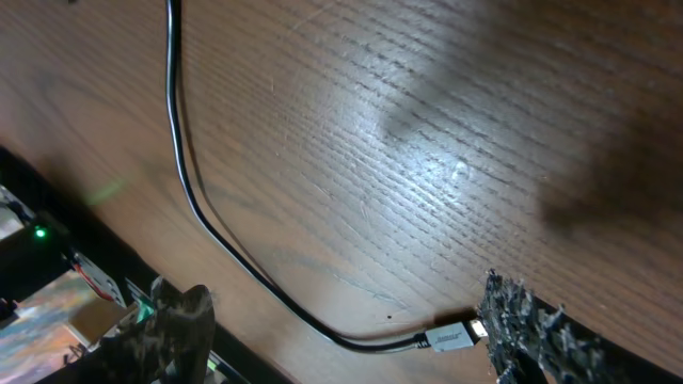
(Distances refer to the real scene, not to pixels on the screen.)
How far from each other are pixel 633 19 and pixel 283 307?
0.708 feet

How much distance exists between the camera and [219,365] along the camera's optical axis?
1.027ft

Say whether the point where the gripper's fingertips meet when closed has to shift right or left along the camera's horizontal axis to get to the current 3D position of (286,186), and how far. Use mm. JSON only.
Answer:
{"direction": "left", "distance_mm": 23}

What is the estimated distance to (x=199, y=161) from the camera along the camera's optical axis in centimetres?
18.4

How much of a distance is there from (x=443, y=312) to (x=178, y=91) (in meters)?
0.154

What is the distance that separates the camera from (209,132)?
0.543ft

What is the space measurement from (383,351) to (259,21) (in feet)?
0.557

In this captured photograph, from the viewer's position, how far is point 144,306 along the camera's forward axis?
13.42 inches

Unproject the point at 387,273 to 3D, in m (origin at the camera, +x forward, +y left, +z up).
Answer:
(0.151, -0.022, -0.036)

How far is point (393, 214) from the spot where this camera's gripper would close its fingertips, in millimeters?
49

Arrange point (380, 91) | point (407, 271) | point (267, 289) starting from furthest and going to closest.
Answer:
point (267, 289), point (407, 271), point (380, 91)

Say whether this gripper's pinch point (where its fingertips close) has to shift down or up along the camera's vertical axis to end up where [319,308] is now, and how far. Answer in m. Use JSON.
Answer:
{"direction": "down", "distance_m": 0.034}

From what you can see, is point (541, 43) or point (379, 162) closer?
point (541, 43)

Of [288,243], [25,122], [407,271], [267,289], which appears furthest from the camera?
[25,122]

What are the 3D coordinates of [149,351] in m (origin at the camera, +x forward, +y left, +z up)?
(0.066, 0.036, -0.031)

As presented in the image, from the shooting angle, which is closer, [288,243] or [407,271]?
[407,271]

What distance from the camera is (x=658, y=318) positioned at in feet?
0.321

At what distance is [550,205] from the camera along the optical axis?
0.318 ft

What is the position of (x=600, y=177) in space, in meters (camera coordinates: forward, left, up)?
(0.086, -0.066, 0.003)

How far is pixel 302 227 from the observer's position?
0.547ft

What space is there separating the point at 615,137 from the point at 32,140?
435 mm

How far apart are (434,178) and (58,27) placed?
217mm

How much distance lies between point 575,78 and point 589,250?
0.164ft

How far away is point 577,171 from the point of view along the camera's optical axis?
0.088m

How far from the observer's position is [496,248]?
11.4 cm

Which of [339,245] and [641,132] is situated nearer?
[641,132]

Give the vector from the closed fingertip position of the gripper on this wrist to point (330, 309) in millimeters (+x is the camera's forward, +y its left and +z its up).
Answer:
(101, 4, -33)
